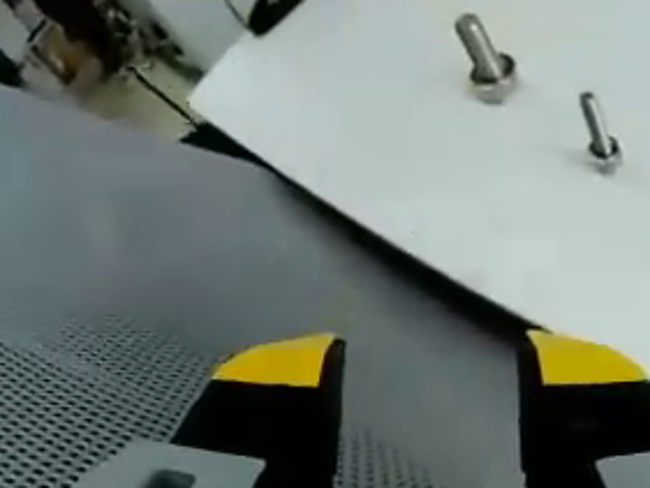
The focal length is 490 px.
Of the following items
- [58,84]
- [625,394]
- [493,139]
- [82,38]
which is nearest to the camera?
[625,394]

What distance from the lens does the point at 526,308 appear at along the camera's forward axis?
251 millimetres

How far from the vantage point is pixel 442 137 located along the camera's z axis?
346mm

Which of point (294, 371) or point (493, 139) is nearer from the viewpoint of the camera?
point (294, 371)

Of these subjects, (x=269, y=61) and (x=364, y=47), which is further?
(x=269, y=61)

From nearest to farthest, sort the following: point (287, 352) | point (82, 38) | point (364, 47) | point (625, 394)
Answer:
point (625, 394)
point (287, 352)
point (364, 47)
point (82, 38)

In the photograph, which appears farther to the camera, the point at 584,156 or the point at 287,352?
the point at 584,156

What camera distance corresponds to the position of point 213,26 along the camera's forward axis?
237.7 centimetres

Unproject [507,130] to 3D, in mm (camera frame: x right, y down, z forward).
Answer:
(125, -75, 312)

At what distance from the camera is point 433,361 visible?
0.261 metres

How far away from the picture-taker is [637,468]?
0.200 feet

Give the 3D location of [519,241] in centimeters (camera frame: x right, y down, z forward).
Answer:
(11.2, 0.2, 27.1)

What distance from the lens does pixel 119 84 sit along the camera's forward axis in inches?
159.42

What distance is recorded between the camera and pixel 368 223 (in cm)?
34.9

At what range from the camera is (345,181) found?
38.5 centimetres

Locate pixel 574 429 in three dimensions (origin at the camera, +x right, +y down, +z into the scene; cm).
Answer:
(4.3, 3.7, 7.8)

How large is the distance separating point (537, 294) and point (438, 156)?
134 mm

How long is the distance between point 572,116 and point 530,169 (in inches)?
1.91

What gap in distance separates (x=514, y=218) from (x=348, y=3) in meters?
0.381

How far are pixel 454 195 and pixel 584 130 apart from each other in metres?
0.096

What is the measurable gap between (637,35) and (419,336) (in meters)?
0.259

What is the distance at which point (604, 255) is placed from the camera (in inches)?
9.24
